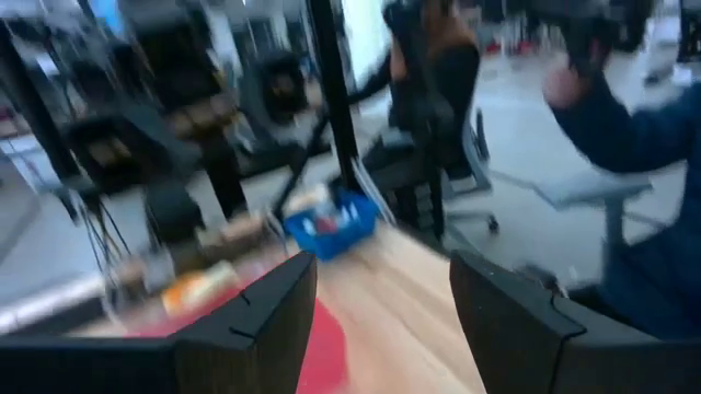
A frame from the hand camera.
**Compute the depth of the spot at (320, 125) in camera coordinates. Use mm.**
701

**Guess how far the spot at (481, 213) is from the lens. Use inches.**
83.6

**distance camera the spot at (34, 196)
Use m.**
4.185

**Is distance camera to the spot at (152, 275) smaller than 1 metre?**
yes

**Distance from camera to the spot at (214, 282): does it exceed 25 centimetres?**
yes

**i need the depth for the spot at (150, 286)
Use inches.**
24.5

